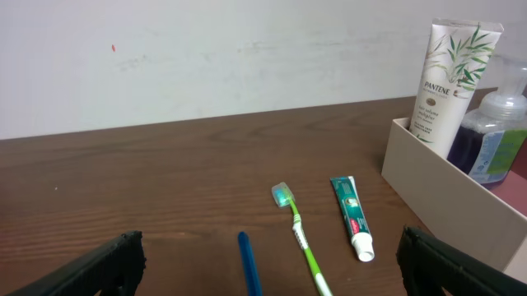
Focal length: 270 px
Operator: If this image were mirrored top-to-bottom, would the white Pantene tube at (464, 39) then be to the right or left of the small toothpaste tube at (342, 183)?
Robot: right
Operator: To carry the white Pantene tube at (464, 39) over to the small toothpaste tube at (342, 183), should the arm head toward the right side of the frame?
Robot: no
